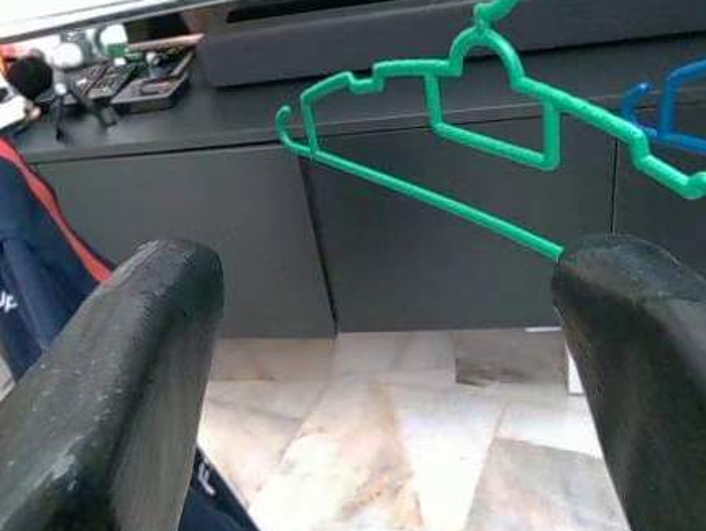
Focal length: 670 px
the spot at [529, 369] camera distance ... 1137 millimetres.
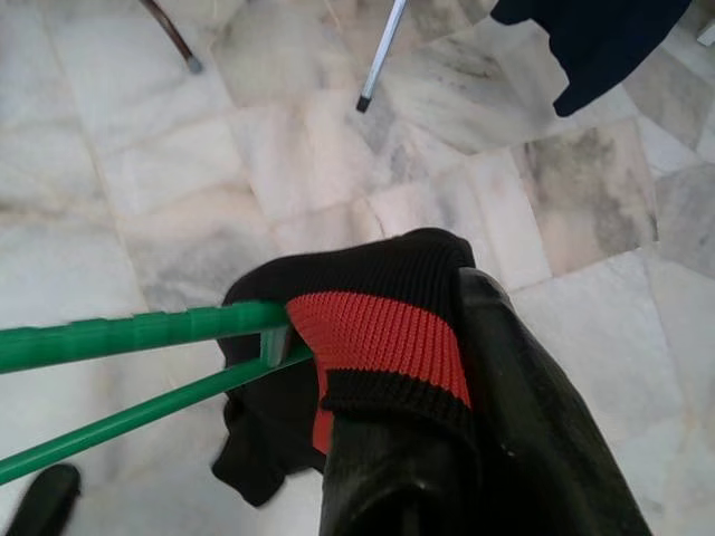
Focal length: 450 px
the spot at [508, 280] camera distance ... 875 millimetres.
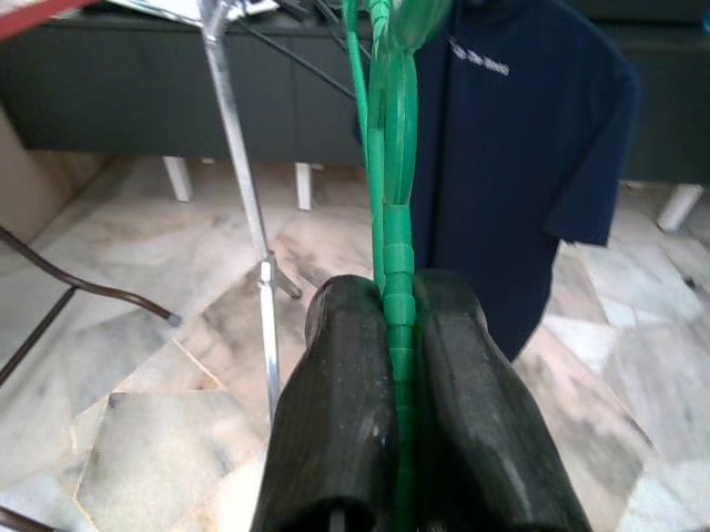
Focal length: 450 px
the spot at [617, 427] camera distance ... 879 millimetres.
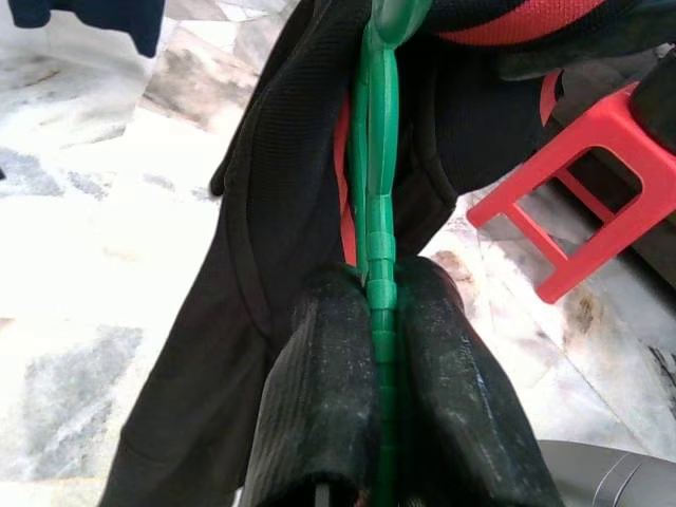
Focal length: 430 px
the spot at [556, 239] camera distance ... 1290 millimetres.
